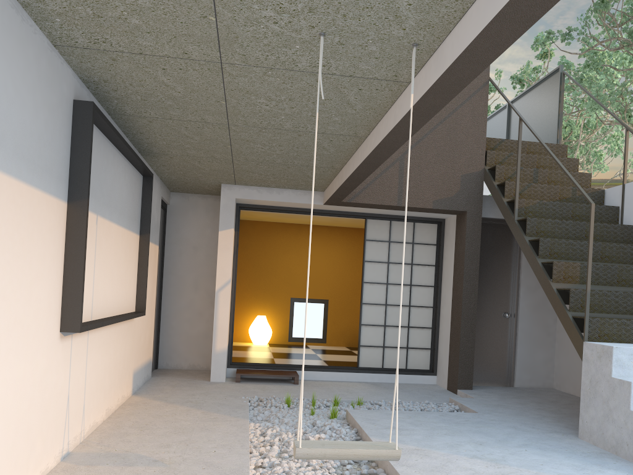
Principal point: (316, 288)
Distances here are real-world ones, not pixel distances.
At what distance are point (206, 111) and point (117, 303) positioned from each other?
1655 millimetres

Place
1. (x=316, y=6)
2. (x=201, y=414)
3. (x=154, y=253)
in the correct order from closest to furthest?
(x=316, y=6), (x=201, y=414), (x=154, y=253)

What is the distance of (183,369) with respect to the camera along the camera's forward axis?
6.77 m

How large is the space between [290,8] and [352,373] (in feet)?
16.1

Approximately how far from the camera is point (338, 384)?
20.7 feet

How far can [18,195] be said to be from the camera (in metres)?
2.37

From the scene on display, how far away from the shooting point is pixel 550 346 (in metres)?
6.52

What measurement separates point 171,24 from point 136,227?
264cm

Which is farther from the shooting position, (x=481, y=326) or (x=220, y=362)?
(x=481, y=326)

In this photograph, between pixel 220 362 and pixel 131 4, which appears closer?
pixel 131 4

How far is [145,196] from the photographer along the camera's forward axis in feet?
16.1

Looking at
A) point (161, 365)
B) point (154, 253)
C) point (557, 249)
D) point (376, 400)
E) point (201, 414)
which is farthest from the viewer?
point (161, 365)

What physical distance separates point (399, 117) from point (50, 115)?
71.8 inches

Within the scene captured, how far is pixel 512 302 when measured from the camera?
21.5 ft

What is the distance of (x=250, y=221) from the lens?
9.21 m

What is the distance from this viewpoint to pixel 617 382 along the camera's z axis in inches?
147

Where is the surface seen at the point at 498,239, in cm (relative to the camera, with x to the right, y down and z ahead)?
(218, -59, 655)

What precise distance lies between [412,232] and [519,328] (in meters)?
1.72

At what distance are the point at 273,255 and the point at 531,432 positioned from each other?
582 cm

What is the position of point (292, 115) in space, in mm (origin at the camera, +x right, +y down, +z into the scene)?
(-158, -1123, 3542)

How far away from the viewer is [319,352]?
8.28 m

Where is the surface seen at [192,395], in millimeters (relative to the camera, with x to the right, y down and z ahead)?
(-1183, 1015, 5210)

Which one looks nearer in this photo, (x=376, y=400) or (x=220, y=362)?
(x=376, y=400)
